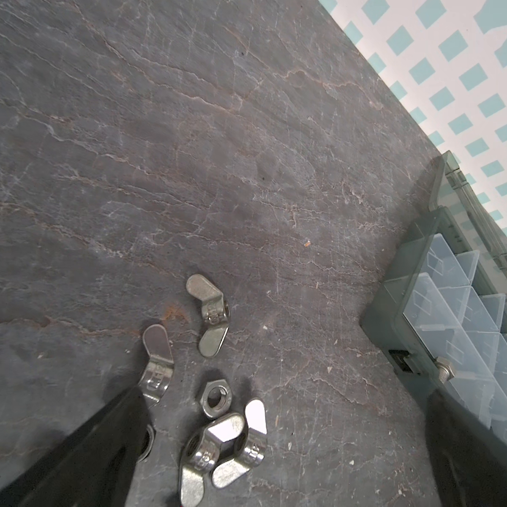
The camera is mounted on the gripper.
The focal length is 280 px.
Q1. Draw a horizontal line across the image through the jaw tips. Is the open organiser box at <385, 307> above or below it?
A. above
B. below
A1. A

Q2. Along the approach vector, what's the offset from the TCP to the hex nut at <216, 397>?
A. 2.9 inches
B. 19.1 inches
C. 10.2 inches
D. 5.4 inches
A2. A

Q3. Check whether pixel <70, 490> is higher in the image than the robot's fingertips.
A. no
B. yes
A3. A

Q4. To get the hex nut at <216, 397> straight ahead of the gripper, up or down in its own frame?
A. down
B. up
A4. A

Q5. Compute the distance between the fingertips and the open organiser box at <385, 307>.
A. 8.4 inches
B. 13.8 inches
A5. A

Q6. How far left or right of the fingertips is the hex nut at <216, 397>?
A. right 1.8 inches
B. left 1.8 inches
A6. B

